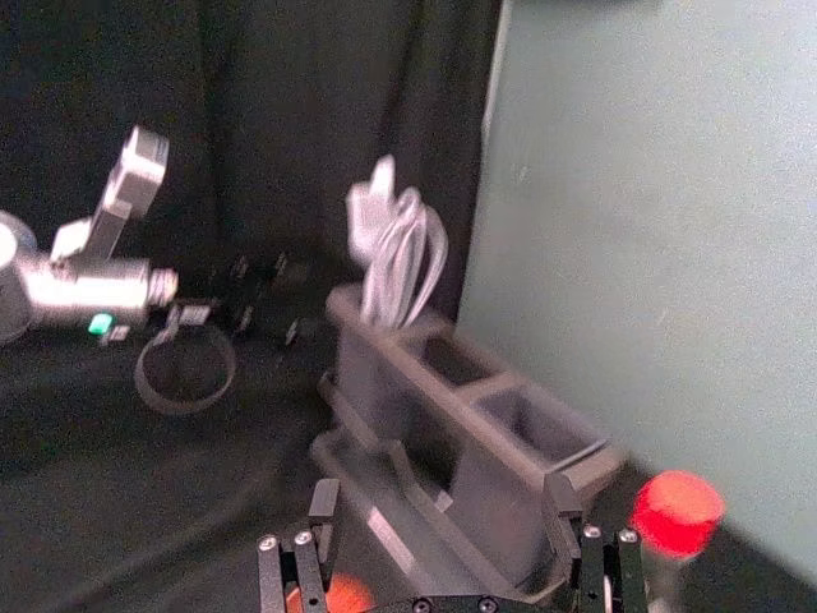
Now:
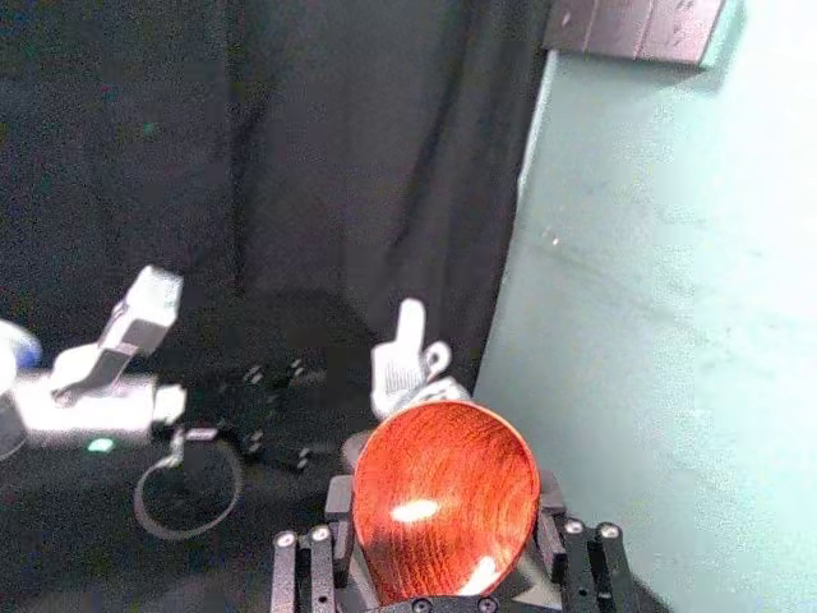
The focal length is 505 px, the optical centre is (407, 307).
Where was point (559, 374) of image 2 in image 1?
[533, 303]
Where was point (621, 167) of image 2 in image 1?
[578, 96]
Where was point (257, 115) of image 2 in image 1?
[230, 57]
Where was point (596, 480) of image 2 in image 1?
[573, 398]
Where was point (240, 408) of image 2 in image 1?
[231, 288]
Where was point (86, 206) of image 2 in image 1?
[68, 147]
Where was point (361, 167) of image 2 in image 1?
[334, 111]
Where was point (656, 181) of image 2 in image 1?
[611, 104]
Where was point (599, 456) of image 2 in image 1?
[574, 374]
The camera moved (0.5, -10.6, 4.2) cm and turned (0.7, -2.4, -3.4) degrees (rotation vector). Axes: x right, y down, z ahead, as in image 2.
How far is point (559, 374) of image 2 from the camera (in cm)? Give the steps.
In image 1: (533, 303)
Lens distortion: small
Without the rotation = (533, 303) rotated by (-0.7, 2.4, 3.4) degrees = (556, 317)
Shift in y = 317 - 374 = -57 px
Pixels from centre = 317 - 307 = 10 px
Depth = (focal length * move down - pixels from centre * move ahead) / shift = (505 * (-10.6) - 10 * 4.2) / (-57) = (-5353 - 42) / (-57) = -5395 / (-57) = 94.6 cm
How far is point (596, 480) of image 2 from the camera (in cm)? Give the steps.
In image 1: (573, 398)
Lens distortion: small
Without the rotation = (573, 398) rotated by (-0.7, 2.4, 3.4) degrees = (591, 416)
Shift in y = 416 - 480 = -64 px
Pixels from centre = 416 - 307 = 109 px
Depth = (focal length * move down - pixels from centre * move ahead) / shift = (505 * (-10.6) - 109 * 4.2) / (-64) = (-5353 - 457.8) / (-64) = -5810.8 / (-64) = 90.8 cm
